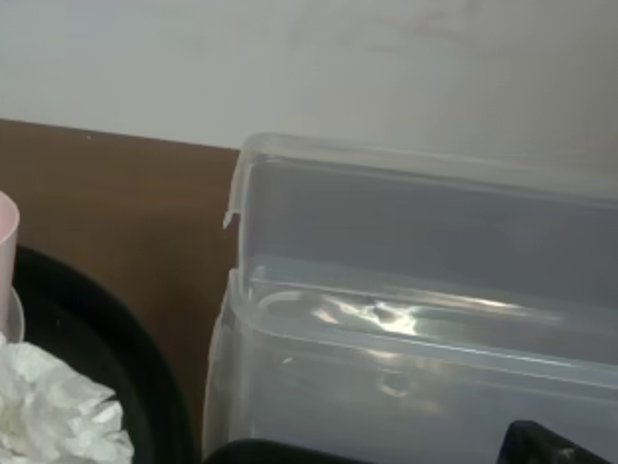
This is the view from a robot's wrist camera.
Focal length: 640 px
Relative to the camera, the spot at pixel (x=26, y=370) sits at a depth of 23.5 centimetres.
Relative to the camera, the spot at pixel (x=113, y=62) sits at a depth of 57.9 centimetres.
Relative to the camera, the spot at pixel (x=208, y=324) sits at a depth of 38.8 centimetres.
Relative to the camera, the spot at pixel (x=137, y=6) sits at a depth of 55.4 centimetres.
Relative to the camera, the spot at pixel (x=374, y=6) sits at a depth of 56.4 centimetres.
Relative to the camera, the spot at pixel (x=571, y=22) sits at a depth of 57.8 centimetres.
